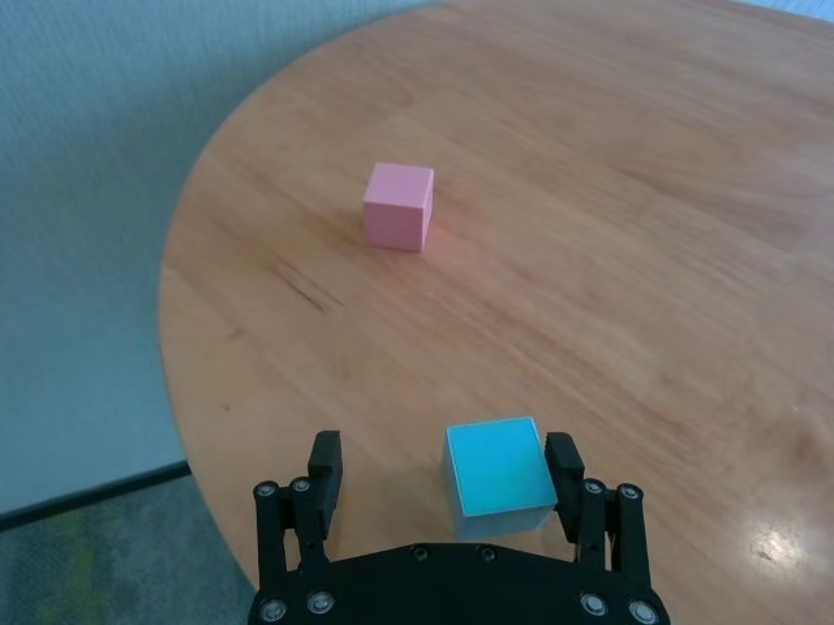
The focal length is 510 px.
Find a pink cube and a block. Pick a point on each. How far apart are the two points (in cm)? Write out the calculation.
Pink cube: pixel (400, 189), depth ≈ 24.8 cm
Block: pixel (502, 494), depth ≈ 15.5 cm
Difference across the image ≈ 12.1 cm
Depth difference = 24.8 − 15.5 = 9.3 cm
Total distance = √(difference across the image² + depth difference²) = √(12.1² + 9.3²) = 15.3 cm
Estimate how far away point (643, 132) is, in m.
0.333
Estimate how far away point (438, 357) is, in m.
0.226
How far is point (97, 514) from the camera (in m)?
0.907
